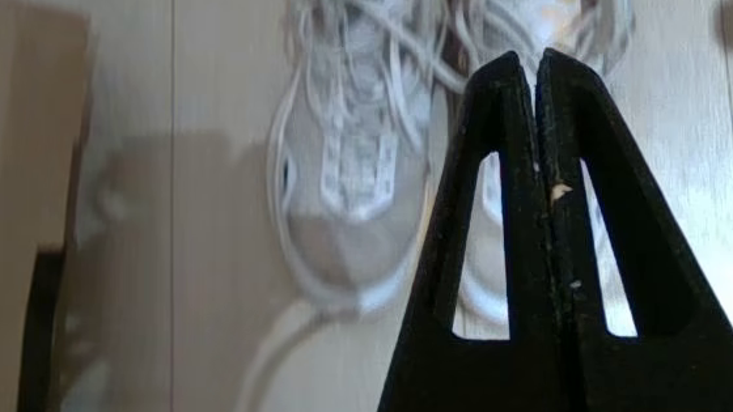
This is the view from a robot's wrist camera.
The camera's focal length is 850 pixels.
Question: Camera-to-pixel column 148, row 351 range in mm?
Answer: 625 millimeters

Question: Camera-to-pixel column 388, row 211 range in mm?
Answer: 557 millimeters

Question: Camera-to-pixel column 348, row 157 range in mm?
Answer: 557 millimeters

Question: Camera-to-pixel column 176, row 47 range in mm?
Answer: 630 millimeters

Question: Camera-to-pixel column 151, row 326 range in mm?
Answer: 625 millimeters

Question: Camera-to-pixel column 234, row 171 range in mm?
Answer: 623 millimeters

